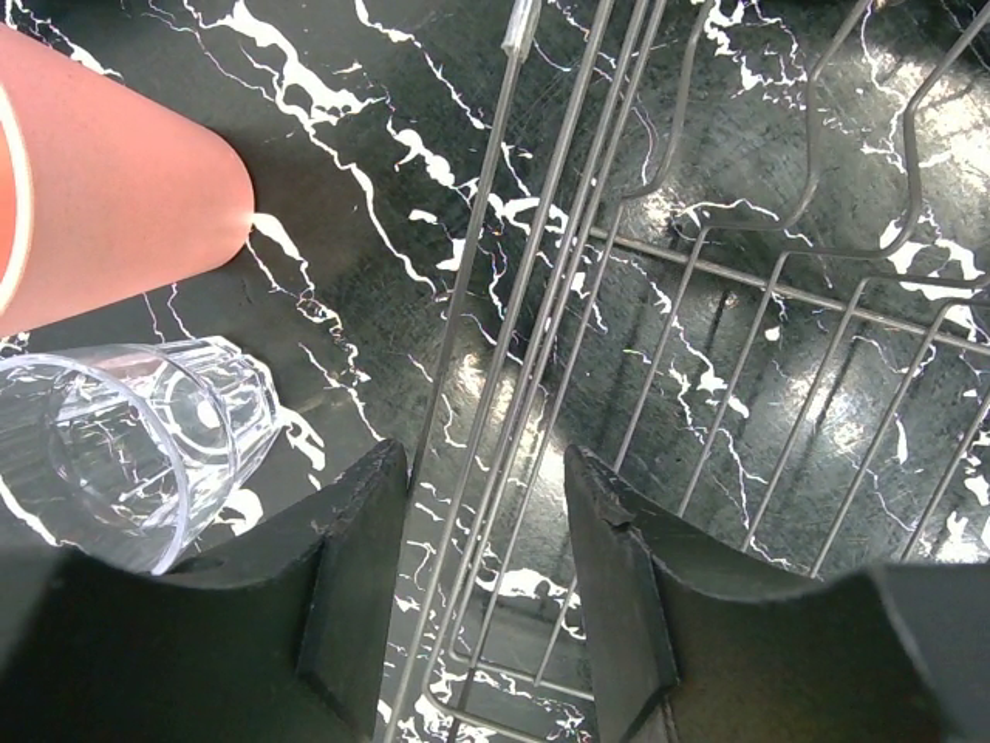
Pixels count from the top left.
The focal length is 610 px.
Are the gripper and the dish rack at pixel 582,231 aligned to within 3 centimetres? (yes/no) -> no
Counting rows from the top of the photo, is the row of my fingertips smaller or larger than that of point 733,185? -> larger
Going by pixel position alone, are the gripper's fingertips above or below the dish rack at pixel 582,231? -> below
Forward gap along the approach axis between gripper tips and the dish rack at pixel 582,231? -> about 0.118 metres
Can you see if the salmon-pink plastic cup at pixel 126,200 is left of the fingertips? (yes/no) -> yes
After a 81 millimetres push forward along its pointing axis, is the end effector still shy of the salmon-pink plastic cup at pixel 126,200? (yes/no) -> no
